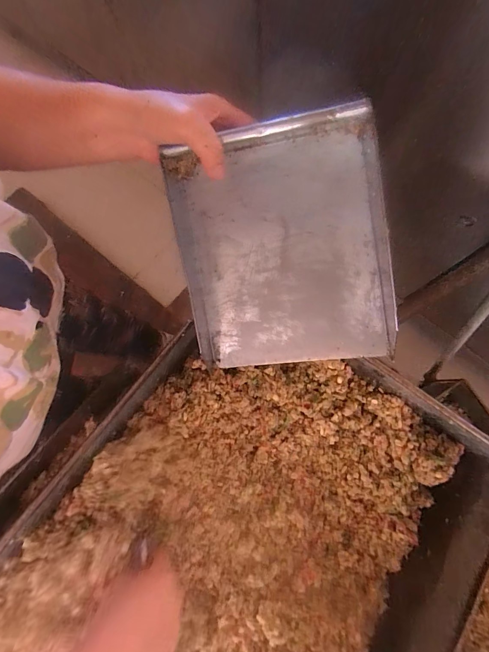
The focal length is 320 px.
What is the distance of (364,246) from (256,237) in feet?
0.394

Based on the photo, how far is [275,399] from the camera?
0.476 meters

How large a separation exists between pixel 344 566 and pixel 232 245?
45.1 cm

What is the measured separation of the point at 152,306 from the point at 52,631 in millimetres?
933

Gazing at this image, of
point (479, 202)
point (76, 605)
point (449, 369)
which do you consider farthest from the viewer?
point (449, 369)

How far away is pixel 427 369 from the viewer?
103.9 centimetres

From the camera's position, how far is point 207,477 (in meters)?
0.481

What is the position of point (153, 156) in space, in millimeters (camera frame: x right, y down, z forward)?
(-87, -167, 299)

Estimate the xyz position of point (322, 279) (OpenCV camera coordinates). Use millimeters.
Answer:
(91, -56, 355)

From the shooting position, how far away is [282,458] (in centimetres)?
50.2

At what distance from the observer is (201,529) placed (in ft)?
1.516

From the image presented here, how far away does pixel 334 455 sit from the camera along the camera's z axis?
0.505m

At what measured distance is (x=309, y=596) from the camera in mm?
446

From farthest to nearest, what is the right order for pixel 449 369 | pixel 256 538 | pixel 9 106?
pixel 449 369, pixel 256 538, pixel 9 106

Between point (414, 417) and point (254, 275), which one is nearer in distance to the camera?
point (254, 275)

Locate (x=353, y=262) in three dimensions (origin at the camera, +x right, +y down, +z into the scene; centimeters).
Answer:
(12.3, -7.3, 34.3)

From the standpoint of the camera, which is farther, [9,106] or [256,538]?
[256,538]

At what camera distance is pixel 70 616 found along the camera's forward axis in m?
0.377

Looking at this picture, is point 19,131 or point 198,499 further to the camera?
point 198,499

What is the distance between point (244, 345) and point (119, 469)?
0.213 meters

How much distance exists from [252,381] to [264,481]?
144mm

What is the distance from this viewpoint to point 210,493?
1.561 ft

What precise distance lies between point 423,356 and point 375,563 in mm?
691
